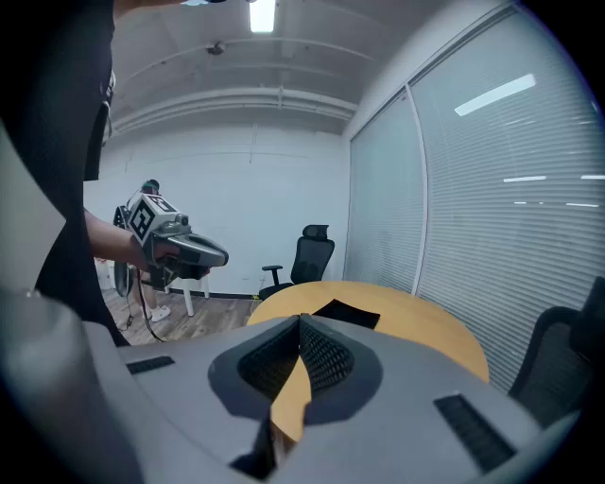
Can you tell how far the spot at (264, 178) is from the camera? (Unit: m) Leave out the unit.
1.79
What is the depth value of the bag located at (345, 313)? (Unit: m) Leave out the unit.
0.60
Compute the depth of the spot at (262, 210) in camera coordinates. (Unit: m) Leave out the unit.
1.84
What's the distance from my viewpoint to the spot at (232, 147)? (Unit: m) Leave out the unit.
1.67
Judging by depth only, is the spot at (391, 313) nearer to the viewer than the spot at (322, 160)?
yes
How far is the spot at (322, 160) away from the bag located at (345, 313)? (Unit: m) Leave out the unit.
1.97
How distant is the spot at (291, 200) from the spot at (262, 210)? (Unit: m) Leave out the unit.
0.41
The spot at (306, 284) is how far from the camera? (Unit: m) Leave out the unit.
0.94
